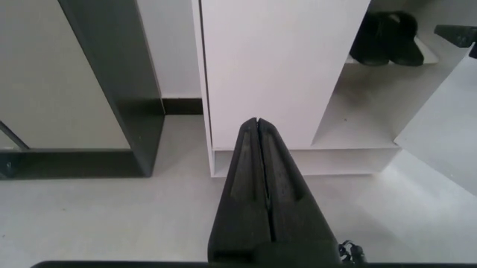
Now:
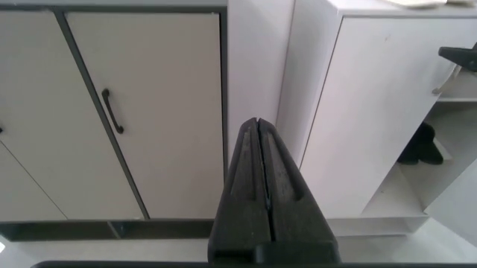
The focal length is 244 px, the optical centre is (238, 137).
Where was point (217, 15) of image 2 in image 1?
out of view
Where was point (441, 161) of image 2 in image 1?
[421, 63]
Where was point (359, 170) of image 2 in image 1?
[297, 63]
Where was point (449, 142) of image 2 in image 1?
[433, 39]
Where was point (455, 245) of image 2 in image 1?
[429, 185]
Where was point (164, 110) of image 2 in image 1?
out of view
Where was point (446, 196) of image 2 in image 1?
[423, 115]
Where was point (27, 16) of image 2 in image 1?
out of view
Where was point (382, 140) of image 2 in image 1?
out of view
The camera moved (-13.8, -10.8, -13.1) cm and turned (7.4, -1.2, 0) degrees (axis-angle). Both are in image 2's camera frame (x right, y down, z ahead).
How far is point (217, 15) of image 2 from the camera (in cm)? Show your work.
In image 1: out of view, so can't triangulate
Depth by eye: about 25.2 cm
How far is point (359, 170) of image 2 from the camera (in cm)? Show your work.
In image 1: (297, 63)
Lens distortion: small
With the camera's turn undone = (297, 63) rotated by (-7.4, 1.2, 0) degrees = (301, 96)
Shift in y = 96 - 170 = -74 px
Pixels from centre = 96 - 137 = -41 px
Depth = (focal length * move down - pixels from centre * move ahead) / shift = (244 * (-10.8) - (-41) * (-13.1)) / (-74) = (-2635.2 - 537.1) / (-74) = -3172.3 / (-74) = 42.9 cm
